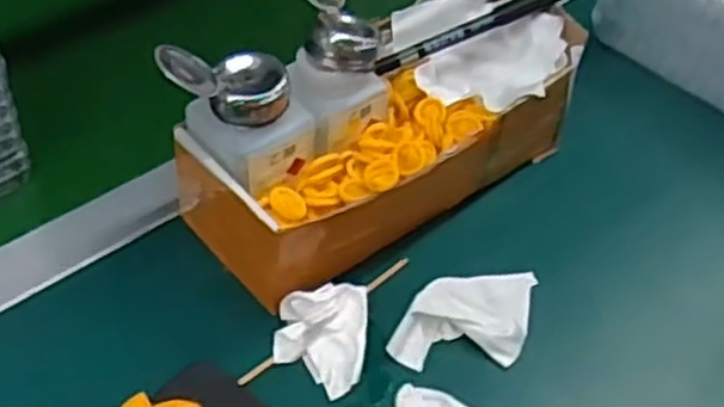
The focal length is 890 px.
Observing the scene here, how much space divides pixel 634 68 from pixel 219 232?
33.9 centimetres

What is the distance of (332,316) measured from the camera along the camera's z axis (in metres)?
0.460

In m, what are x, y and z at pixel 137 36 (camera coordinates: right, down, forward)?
(-0.176, -0.131, 0.701)

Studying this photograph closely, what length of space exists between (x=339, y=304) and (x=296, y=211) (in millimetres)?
54

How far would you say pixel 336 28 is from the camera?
1.539 feet

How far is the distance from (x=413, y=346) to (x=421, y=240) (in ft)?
0.245

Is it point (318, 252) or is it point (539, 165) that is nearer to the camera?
point (318, 252)

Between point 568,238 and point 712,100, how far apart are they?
0.167m

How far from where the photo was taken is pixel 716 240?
583mm

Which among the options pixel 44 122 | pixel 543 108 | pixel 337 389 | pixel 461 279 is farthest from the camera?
pixel 44 122

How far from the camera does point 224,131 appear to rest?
44.6 centimetres

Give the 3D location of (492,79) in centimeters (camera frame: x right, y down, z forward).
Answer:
(8.0, -7.6, 54.5)

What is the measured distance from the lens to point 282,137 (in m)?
0.452

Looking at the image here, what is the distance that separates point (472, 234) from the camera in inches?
21.02

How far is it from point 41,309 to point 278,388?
142mm

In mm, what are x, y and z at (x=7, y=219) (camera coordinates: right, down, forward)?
(-214, 9, 537)

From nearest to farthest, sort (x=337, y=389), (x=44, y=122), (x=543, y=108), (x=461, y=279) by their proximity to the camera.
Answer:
1. (x=337, y=389)
2. (x=461, y=279)
3. (x=543, y=108)
4. (x=44, y=122)

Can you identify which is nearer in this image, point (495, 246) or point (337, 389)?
point (337, 389)

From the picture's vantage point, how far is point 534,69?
538 millimetres

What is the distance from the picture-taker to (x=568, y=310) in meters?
0.510

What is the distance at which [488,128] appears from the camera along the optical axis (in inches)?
19.60

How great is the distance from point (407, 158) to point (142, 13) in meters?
0.344

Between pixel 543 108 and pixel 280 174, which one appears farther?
pixel 543 108
